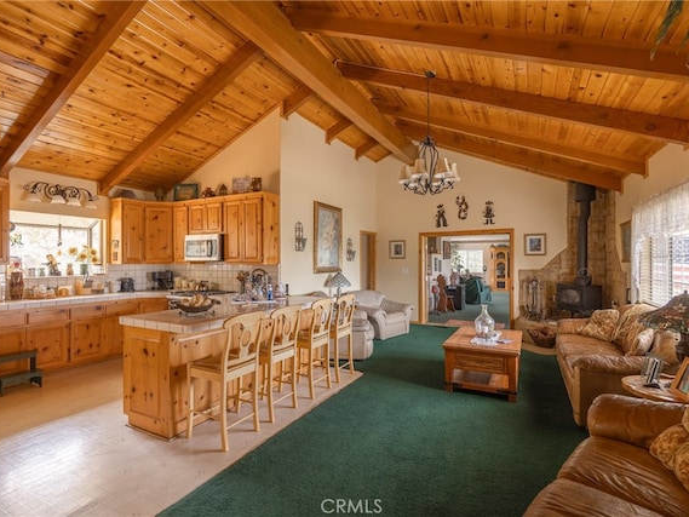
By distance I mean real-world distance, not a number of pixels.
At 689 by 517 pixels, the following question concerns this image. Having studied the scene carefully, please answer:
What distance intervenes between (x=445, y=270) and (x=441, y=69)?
30.4 ft

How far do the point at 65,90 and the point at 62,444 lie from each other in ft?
10.9

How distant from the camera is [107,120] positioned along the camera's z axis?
4.59m

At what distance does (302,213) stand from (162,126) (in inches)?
91.0

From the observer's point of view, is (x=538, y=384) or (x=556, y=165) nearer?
(x=538, y=384)

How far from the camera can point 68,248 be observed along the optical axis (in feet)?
18.2

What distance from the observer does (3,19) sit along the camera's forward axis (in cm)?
308

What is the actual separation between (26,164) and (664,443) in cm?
688

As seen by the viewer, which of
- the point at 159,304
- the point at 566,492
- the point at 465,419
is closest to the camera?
the point at 566,492

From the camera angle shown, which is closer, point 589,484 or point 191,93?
point 589,484

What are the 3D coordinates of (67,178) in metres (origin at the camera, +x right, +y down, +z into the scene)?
(-4.03, -1.16, 5.29)

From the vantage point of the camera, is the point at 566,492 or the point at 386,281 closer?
the point at 566,492

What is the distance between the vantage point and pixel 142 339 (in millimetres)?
3001

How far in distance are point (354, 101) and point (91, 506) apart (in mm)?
4956

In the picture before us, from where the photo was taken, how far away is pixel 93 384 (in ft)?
13.9

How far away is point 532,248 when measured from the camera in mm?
7201

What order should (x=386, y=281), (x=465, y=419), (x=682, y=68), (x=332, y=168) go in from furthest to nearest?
(x=386, y=281) > (x=332, y=168) > (x=465, y=419) > (x=682, y=68)

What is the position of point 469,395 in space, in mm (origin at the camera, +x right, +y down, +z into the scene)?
(1326, 1458, 3930)

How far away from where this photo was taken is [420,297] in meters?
8.16

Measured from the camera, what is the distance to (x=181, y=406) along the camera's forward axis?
9.89ft

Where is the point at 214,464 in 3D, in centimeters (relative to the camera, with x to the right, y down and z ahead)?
(-92, 146, 260)

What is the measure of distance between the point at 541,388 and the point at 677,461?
8.46 ft

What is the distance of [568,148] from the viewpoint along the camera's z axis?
4951mm
